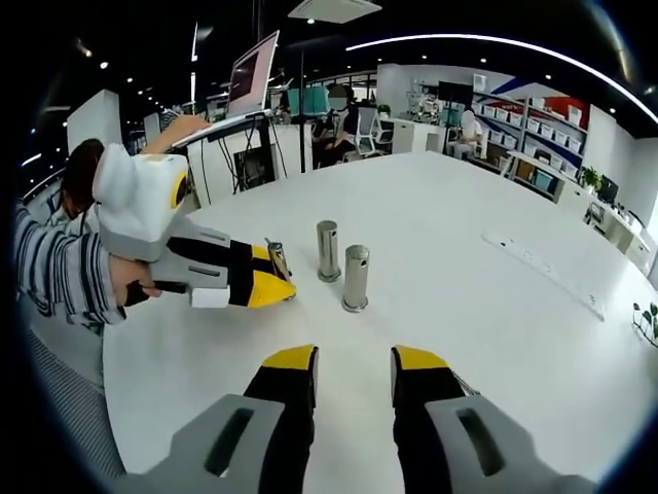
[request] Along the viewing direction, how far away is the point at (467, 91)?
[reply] 95.6 inches.
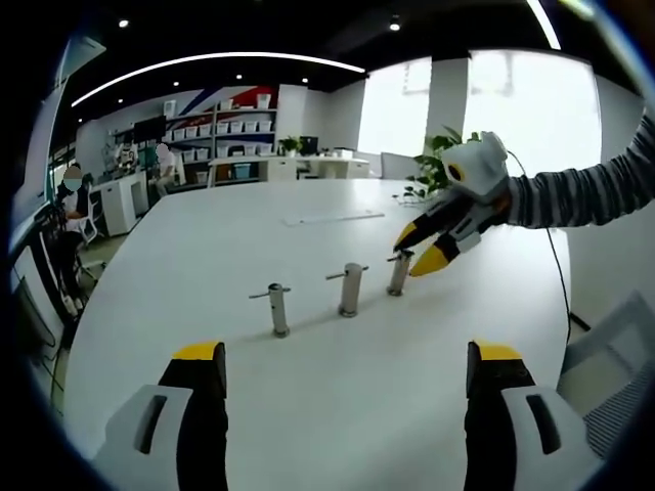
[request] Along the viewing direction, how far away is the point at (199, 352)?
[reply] 3.0 inches.
